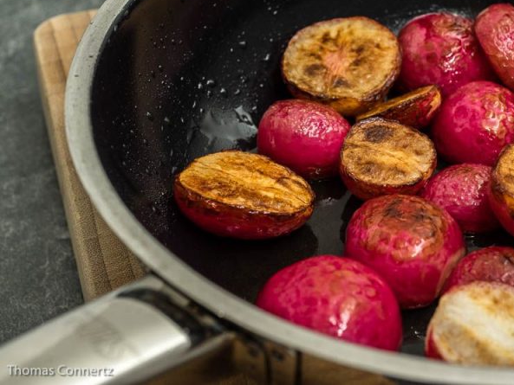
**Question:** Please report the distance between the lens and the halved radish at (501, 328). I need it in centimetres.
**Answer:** About 25.7 centimetres.

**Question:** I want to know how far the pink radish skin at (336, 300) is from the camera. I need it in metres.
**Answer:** About 0.258 metres.

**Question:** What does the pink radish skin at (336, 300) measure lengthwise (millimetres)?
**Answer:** About 32 millimetres.

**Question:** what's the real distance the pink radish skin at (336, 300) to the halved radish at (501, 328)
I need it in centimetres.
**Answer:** About 3.8 centimetres.

